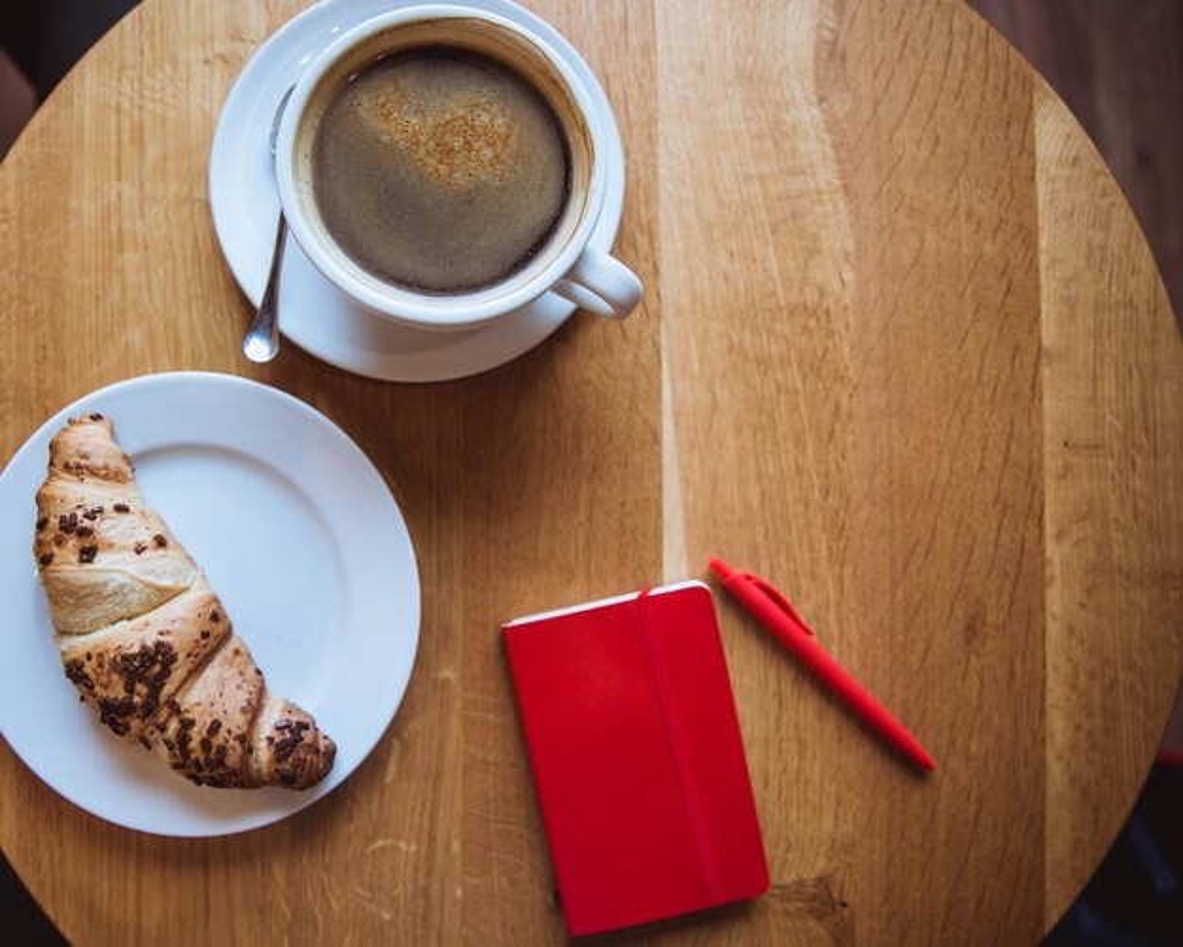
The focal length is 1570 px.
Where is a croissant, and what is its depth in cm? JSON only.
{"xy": [155, 630], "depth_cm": 64.6}
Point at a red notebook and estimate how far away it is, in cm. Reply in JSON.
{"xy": [637, 757], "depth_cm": 69.1}
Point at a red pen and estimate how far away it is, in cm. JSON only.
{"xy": [817, 656], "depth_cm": 69.6}
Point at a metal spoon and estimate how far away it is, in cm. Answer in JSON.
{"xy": [271, 295], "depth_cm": 65.2}
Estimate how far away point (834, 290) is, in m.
0.709
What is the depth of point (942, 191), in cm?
71.2
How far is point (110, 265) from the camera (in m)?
0.680
